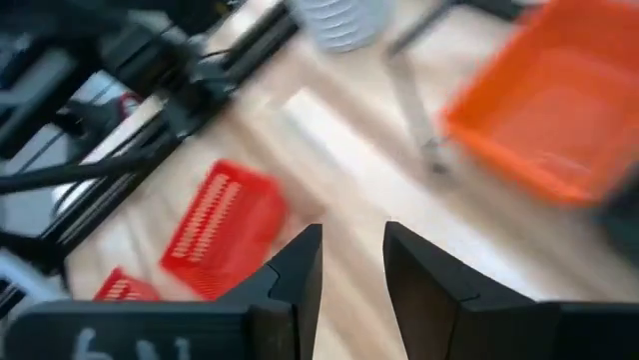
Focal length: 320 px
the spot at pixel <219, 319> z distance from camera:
3 centimeters.
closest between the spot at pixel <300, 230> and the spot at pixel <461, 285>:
The spot at pixel <461, 285>.
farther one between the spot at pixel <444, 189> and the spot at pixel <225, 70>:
The spot at pixel <225, 70>.
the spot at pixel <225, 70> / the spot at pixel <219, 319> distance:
60 centimeters.
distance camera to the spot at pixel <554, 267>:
29 centimeters.
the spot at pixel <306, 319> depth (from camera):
7 centimeters.
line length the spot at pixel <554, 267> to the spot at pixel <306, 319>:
31 centimeters.
